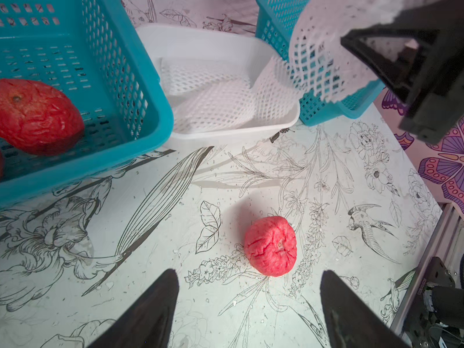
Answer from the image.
In the eye-in-hand camera, the up/down gap between the gripper's aim and the red apple at (34, 117) is 4.8 centimeters up.
To face the teal basket at (67, 44) head-on, the hand should translate 24.7 centimeters to the left and 11.3 centimeters up.
Straight-line range from the fingertips to the white plastic tub at (168, 41): 30.6 centimeters.
Compared with the fingertips, the red apple at (34, 117) sits off to the side by 19.8 centimeters to the left.
Projected onto the approach axis, the distance from the fingertips to the red apple at (34, 117) comes to 11.8 centimeters.
To be level with the teal basket at (67, 44), the gripper must still advance 24.4 centimeters.
